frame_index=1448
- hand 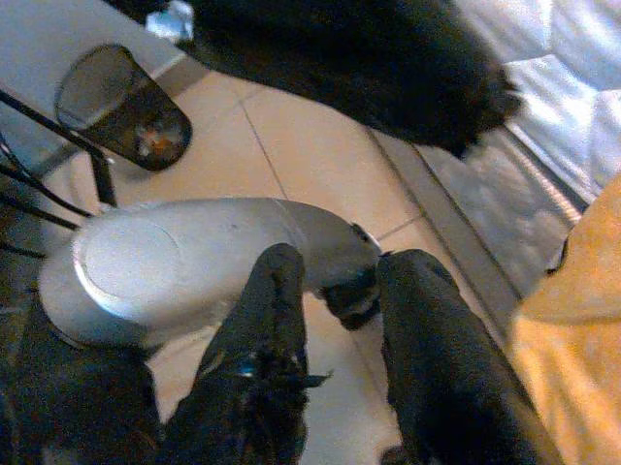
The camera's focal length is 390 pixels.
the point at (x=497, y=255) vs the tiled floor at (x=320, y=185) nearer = point at (x=497, y=255)
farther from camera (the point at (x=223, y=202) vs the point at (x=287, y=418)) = point at (x=223, y=202)
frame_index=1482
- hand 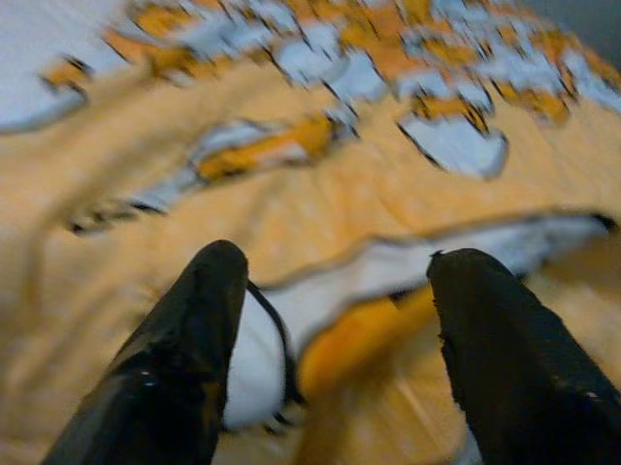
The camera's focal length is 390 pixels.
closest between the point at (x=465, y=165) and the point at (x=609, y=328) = point at (x=609, y=328)
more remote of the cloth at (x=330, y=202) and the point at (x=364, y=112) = point at (x=364, y=112)
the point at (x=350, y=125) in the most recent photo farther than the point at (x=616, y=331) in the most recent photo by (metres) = 0.108
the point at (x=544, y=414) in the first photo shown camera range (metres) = 0.270
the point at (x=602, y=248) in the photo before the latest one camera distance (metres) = 0.216
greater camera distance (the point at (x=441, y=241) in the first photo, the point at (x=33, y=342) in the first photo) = point at (x=441, y=241) in the first photo
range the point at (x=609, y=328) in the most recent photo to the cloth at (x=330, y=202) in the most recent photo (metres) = 0.239
